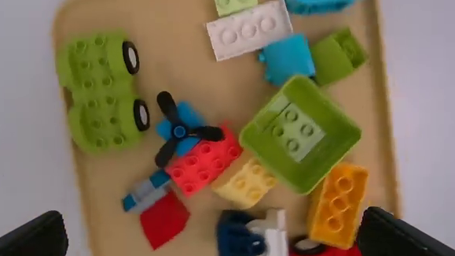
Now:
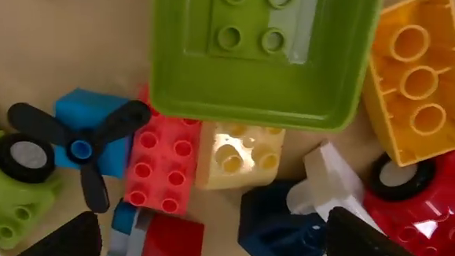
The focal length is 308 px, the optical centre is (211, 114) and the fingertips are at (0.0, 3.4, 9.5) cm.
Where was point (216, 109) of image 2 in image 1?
[259, 155]
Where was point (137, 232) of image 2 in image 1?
[160, 190]
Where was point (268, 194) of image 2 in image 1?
[239, 215]
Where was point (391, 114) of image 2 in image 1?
[320, 212]
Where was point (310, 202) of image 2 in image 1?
[263, 228]
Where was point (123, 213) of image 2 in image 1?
[161, 176]
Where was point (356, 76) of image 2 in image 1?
[318, 179]
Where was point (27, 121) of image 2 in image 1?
[162, 102]
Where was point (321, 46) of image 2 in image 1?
[310, 160]
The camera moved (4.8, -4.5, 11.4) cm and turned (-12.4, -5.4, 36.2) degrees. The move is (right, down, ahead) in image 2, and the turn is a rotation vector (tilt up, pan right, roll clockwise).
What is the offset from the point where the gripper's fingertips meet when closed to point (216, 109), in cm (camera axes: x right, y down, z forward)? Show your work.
Match in image 1: (259, 155)
Lens distortion: small
Corrected for the turn = (259, 155) rotated by (12.4, 5.4, -36.2) degrees = (283, 46)
Shift in x = 283 − 216 = 67 px
Pixels from centre = 283 − 211 = 72 px
Depth = (focal length × move right − pixels from centre × move ahead) ÷ shift = (308 × 4.8 − 72 × 11.4) ÷ 67 = (1478.4 − 820.8) ÷ 67 = 657.6 ÷ 67 = 9.8 cm
Right of the camera = (x − centre x) × depth ÷ focal length = (216 − 211) × 9.8 ÷ 308 = 0.2 cm
Down from the camera = (y − centre y) × depth ÷ focal length = (109 − 114) × 9.8 ÷ 308 = -0.2 cm
Offset = (right, down, depth) − fingertips = (0.2, -0.2, 9.8) − (0.0, 3.4, 9.5) = (0.2, -3.6, 0.3) cm
Between the fingers? no
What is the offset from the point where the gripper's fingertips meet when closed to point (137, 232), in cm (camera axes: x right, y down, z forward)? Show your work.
Match in image 1: (160, 190)
Lens distortion: small
Corrected for the turn = (160, 190) rotated by (12.4, 5.4, -36.2) degrees = (221, 132)
Shift in y = 132 − 232 = -100 px
Pixels from centre = 132 − 114 = 18 px
Depth = (focal length × move down − pixels from centre × move ahead) ÷ shift = (308 × (-4.5) − 18 × 11.4) ÷ (-100) = (-1386 − 205.2) ÷ (-100) = -1591.2 ÷ (-100) = 15.9 cm
Right of the camera = (x − centre x) × depth ÷ focal length = (137 − 211) × 15.9 ÷ 308 = -3.8 cm
Down from the camera = (y − centre y) × depth ÷ focal length = (232 − 114) × 15.9 ÷ 308 = 6.1 cm
Offset = (right, down, depth) − fingertips = (-3.8, 6.1, 15.9) − (0.0, 3.4, 9.5) = (-3.8, 2.7, 6.4) cm
Between the fingers? no
